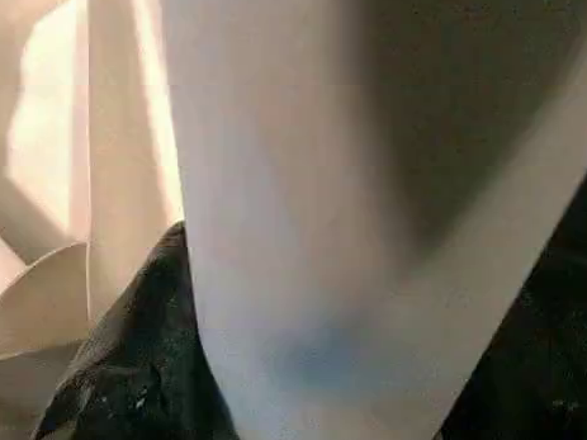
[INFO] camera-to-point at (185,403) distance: 6.7 centimetres
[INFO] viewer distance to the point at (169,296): 7.2 centimetres
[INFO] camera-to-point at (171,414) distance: 6.5 centimetres
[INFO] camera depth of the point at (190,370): 6.9 centimetres
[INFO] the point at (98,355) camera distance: 6.1 centimetres
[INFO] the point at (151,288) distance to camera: 7.3 centimetres
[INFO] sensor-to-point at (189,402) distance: 6.9 centimetres
